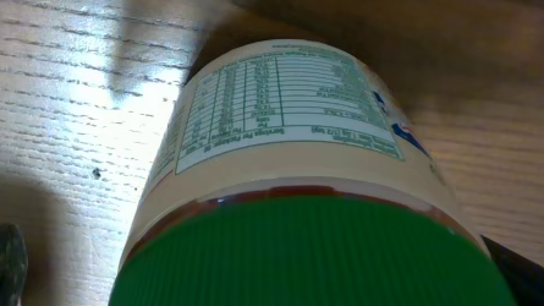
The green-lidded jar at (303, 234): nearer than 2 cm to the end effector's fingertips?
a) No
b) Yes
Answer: a) No
